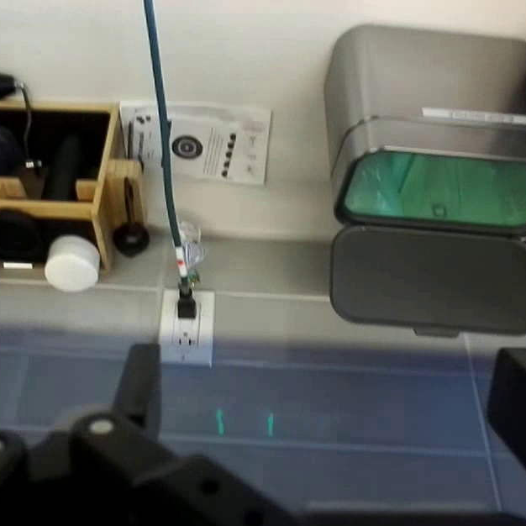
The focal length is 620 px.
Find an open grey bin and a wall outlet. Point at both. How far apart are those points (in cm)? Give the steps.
Open grey bin: pixel (439, 93), depth ≈ 64.8 cm
Wall outlet: pixel (187, 335), depth ≈ 77.9 cm
Offset in the image plane ≈ 37.4 cm
Depth offset = 77.9 - 64.8 = 13.1 cm
Total distance = √(offset in the image plane² + depth offset²) = √(37.4² + 13.1²) = 39.6 cm
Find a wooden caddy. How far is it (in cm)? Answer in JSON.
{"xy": [1, 201], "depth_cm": 71.5}
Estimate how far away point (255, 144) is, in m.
0.855
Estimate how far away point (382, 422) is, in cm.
72.7
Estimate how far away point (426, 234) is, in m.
0.685
